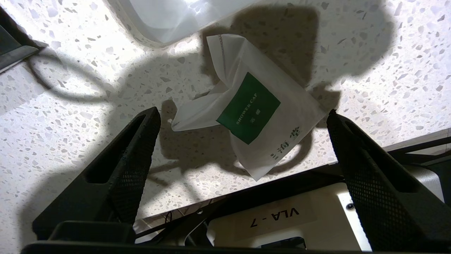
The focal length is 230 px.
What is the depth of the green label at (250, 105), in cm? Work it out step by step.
True size: about 2.9 cm
Endpoints: (232, 133), (264, 86)
Size in the image = sqrt((264 - 232)^2 + (133 - 86)^2) = 57 px
Distance from the camera = focal length * true size / size in the image = 230 * 2.9 / 57 = 11.7 cm
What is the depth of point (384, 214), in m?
0.08
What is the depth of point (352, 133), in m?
0.11
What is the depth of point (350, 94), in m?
0.14
